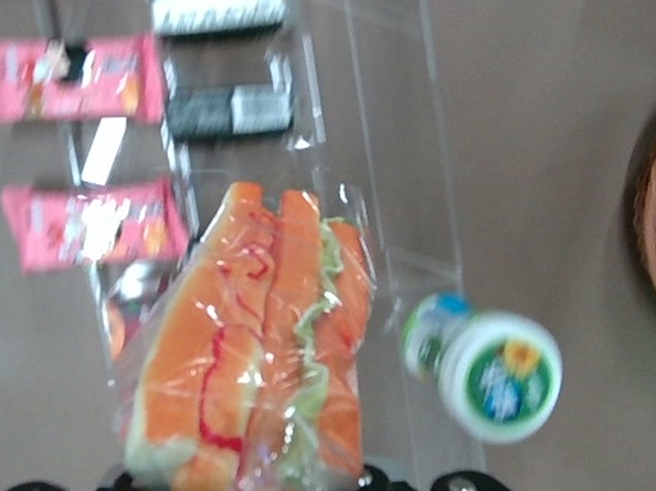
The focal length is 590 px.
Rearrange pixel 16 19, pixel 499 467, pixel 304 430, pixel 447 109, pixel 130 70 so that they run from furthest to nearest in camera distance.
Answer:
pixel 499 467
pixel 447 109
pixel 16 19
pixel 130 70
pixel 304 430

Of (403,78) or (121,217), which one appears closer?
(121,217)

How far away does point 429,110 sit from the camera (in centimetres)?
49.6

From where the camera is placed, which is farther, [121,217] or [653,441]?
[653,441]

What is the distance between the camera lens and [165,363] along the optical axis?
0.391 feet

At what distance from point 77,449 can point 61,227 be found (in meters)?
0.20

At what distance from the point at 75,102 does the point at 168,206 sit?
0.09 m

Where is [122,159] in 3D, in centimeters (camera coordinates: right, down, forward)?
(-16.1, -6.8, 45.0)

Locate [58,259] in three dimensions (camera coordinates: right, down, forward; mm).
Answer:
(-183, 10, 390)

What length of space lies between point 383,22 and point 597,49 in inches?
7.65

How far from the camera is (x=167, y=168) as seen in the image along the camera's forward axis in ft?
1.50

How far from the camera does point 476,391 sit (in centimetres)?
27.7

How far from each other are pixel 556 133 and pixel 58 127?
0.41 meters

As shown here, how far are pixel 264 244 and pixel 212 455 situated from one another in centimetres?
5.9

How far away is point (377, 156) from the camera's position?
492mm

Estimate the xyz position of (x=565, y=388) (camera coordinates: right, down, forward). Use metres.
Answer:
(0.216, 0.130, 0.551)

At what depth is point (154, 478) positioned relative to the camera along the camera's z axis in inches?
4.26

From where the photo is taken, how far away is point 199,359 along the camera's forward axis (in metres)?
0.12

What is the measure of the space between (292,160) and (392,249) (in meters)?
0.11

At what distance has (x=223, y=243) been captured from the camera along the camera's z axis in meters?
0.15

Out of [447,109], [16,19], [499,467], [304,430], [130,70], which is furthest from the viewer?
[499,467]

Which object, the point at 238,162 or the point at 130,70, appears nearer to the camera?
the point at 130,70

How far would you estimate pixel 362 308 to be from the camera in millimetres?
152
